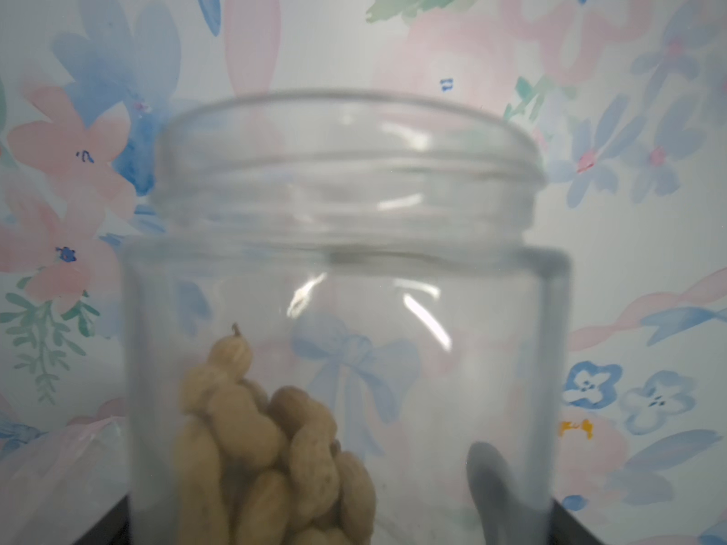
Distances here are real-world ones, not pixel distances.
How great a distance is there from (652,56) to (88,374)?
1.712ft

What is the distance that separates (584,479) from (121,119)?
54.9 centimetres

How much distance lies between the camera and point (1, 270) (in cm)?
24.2

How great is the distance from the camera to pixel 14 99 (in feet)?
0.65

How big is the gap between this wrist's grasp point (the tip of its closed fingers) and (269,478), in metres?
0.03

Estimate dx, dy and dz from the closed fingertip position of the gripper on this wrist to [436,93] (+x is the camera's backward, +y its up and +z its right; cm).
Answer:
(-11.7, 16.4, 5.6)

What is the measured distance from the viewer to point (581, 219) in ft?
0.82

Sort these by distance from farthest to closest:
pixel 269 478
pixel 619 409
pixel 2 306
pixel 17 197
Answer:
pixel 619 409 > pixel 2 306 > pixel 17 197 > pixel 269 478

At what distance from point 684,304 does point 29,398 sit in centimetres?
63.8

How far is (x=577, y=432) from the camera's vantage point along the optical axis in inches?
13.16

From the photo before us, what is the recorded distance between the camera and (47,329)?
0.27 metres

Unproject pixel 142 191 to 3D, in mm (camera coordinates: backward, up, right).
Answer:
(-225, 59, -174)

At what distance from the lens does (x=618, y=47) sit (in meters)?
0.21

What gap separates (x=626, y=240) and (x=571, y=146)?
0.294 ft

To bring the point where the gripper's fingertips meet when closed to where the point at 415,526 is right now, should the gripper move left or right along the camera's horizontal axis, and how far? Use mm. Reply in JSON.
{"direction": "right", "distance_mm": 19}

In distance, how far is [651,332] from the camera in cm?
29.2

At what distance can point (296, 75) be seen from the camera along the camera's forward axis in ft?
0.67

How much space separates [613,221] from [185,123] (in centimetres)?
32.8

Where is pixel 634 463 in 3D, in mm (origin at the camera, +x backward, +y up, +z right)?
(-353, -193, 290)

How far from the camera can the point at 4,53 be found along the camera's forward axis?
0.613 feet

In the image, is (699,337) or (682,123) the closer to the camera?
(682,123)

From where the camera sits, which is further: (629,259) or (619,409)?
(619,409)

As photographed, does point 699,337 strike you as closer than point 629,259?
No

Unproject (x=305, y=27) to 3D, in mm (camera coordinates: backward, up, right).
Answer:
(-194, 146, -38)

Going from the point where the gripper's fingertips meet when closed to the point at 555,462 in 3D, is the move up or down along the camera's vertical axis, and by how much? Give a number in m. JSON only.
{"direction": "down", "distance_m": 0.142}

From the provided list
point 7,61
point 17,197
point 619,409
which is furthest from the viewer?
point 619,409

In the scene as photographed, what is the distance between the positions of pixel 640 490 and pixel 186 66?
58.8cm
